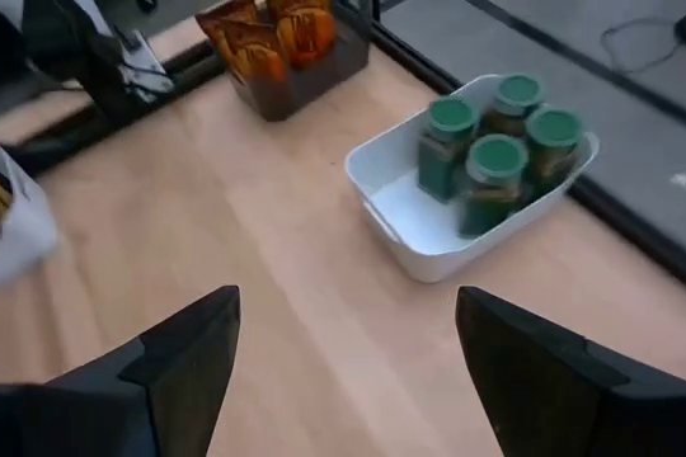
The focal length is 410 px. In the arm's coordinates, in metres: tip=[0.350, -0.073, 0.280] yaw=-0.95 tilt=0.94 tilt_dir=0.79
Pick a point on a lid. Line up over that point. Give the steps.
Lid: pixel (554, 126)
Spot straight below the gripper: (397, 428)
Gap right in the image ≈ 0.156 m
Gap up in the image ≈ 0.210 m
Image right, in the arm's axes = (cos(yaw), sin(yaw)) = (cos(-0.95), sin(-0.95)) = (0.582, -0.813)
Image up, in the arm's axes = (-sin(yaw), cos(yaw)) = (0.813, 0.582)
Move = gap right * image right + gap up * image up = 0.156 * (0.582, -0.813) + 0.210 * (0.813, 0.582) = (0.262, -0.005) m
New position = tip + move = (0.350, -0.073) + (0.262, -0.005) = (0.612, -0.078) m
Length of the move = sqrt(0.262^2 + (-0.005)^2) = 0.262 m
Lined up already (within 0.02 m)? 0.262 >= 0.02, so no
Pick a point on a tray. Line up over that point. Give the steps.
Tray: pixel (413, 221)
Spot straight below the gripper: (397, 428)
Gap right in the image ≈ 0.039 m
Gap up in the image ≈ 0.199 m
Image right, in the arm's axes = (cos(yaw), sin(yaw)) = (cos(-0.95), sin(-0.95)) = (0.582, -0.813)
Image up, in the arm's axes = (-sin(yaw), cos(yaw)) = (0.813, 0.582)
Move = gap right * image right + gap up * image up = 0.039 * (0.582, -0.813) + 0.199 * (0.813, 0.582) = (0.184, 0.084) m
New position = tip + move = (0.350, -0.073) + (0.184, 0.084) = (0.534, 0.011) m
Length of the move = sqrt(0.184^2 + 0.084^2) = 0.202 m
Lined up already (within 0.02 m)? 0.202 >= 0.02, so no
